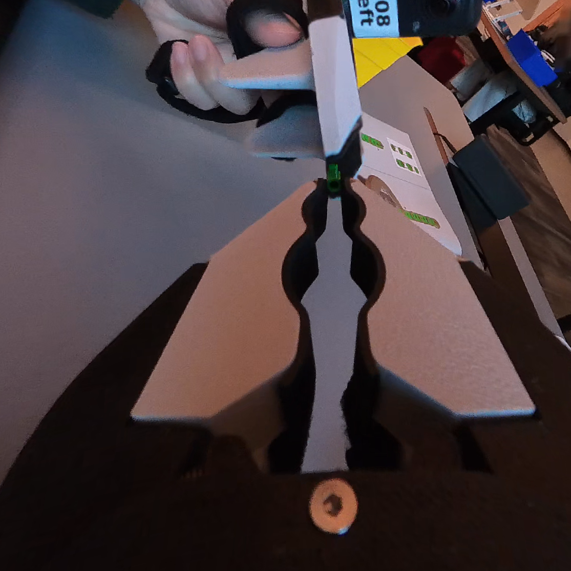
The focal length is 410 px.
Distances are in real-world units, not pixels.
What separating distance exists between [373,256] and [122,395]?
57 millimetres

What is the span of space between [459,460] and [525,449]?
0.40 inches

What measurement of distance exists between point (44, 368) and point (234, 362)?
144 millimetres

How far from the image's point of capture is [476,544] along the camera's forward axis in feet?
0.163

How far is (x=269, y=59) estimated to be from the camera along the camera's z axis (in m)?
0.172

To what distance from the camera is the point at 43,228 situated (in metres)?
0.210

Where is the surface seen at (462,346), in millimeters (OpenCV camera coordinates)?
(33, 11, 74)

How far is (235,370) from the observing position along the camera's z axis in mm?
76

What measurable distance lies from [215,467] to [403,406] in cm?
3.0

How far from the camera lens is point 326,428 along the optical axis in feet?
0.856

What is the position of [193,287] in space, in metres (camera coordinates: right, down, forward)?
(-0.019, -0.001, 0.094)

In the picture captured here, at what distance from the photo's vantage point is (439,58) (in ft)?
10.033

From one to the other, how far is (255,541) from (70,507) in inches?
1.03

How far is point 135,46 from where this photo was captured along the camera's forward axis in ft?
0.957

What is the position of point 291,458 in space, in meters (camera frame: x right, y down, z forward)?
(0.006, 0.089, 0.239)

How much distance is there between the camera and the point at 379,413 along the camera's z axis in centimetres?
7.6

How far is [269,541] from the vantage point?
0.175ft
